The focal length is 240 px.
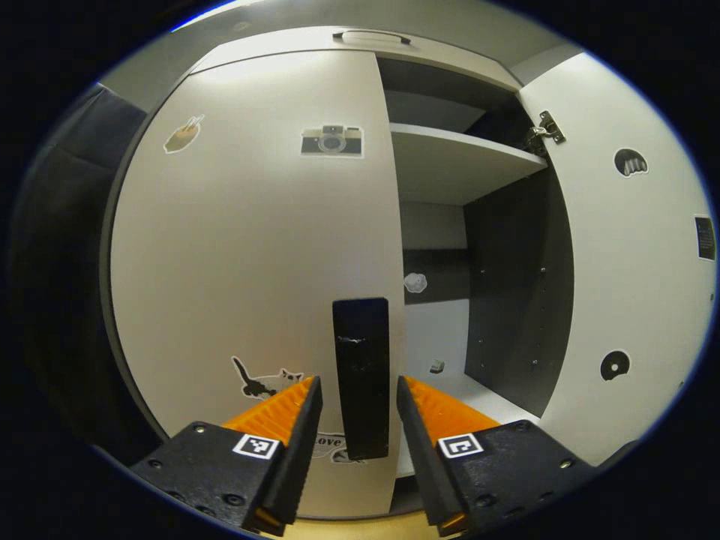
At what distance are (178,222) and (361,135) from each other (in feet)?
0.488

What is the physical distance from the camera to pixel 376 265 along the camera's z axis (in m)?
0.147

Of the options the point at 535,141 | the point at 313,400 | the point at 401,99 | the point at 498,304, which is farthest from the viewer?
the point at 498,304

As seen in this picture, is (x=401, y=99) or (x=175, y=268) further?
(x=401, y=99)

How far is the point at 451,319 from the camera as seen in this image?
1.575 ft

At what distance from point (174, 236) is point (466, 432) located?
207 millimetres

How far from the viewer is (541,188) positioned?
0.246 meters

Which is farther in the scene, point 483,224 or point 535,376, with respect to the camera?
point 483,224

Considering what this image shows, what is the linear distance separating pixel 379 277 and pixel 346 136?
0.116 m

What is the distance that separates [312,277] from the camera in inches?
5.57

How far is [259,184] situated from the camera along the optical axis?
0.138 metres

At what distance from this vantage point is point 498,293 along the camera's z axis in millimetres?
381

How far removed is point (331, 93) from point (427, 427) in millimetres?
258

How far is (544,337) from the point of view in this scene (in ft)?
0.848

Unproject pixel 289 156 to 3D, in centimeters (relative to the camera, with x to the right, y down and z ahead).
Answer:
(-4.8, -8.8, 14.2)

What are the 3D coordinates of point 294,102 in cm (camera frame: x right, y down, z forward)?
(-5.2, -15.3, 14.3)

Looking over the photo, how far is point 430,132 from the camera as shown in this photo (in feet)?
0.667
